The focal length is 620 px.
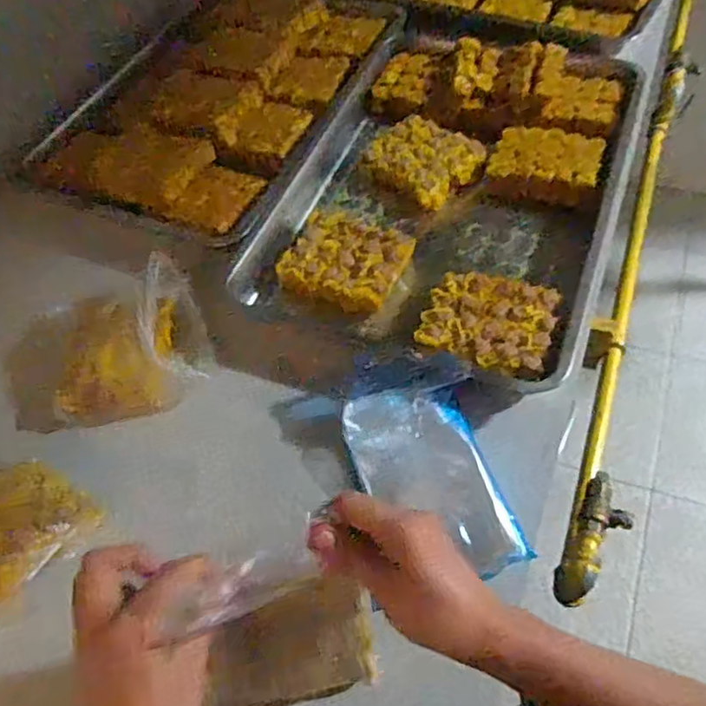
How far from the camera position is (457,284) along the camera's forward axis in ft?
2.329

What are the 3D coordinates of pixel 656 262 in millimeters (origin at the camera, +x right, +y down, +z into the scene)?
(1062, -316, 2248)

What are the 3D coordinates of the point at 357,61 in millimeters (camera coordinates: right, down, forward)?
(7, -460, 1002)

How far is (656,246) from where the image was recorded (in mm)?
2235

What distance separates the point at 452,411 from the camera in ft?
2.032

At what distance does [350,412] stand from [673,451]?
156.1 centimetres

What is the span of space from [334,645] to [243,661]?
7.5 centimetres

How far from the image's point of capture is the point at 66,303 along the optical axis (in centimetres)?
71.8

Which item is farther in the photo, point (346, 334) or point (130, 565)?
point (346, 334)

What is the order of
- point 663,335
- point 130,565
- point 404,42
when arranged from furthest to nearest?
point 663,335
point 404,42
point 130,565

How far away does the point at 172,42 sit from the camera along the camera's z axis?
3.262 feet

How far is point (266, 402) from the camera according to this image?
0.664 m

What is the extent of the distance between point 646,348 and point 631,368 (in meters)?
0.073

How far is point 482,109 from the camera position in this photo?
899mm

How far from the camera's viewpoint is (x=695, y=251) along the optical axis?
7.038 ft

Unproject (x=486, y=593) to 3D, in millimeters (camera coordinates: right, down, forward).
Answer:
(78, 142, 368)

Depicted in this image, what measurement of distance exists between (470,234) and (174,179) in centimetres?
39.8

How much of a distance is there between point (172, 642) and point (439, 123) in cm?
78.1

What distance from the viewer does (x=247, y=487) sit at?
64.1 centimetres

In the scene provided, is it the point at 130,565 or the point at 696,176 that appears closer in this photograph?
the point at 130,565

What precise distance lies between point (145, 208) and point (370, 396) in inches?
15.97

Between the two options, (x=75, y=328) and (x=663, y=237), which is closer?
(x=75, y=328)

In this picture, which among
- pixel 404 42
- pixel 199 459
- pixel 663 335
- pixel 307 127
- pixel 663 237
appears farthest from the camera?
pixel 663 237
